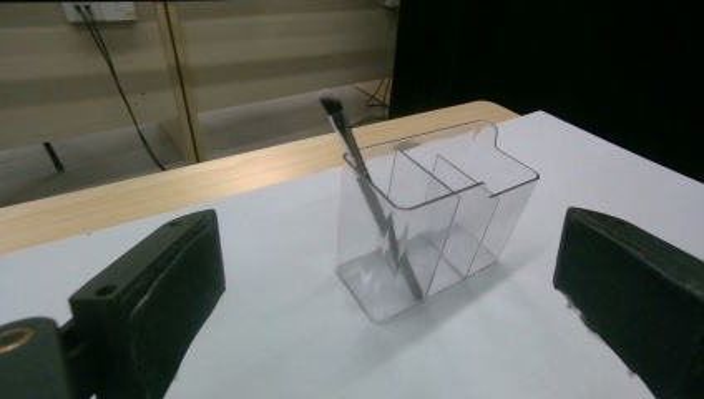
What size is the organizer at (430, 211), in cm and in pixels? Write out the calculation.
Actual size ~ 14.3 cm
Edge pixels: (338, 253), (514, 159)
Size in the image = sqrt((514 - 338)**2 + (253 - 159)**2) = 200 px
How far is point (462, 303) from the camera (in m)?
0.259
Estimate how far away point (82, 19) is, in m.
0.993
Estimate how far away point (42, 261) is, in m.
0.254
